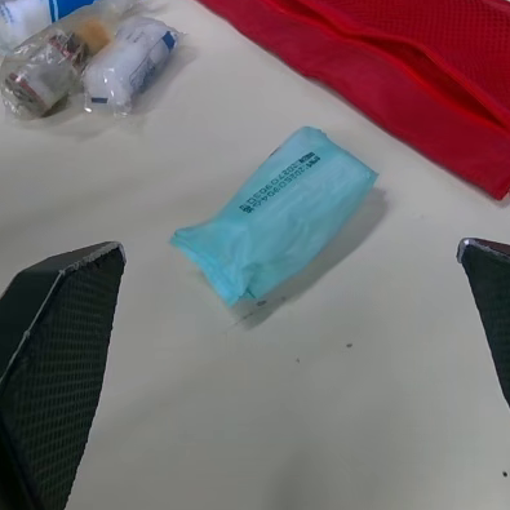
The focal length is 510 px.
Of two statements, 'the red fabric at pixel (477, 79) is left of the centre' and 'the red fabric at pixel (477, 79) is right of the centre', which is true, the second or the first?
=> the second
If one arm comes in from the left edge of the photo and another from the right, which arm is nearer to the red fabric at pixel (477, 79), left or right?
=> right
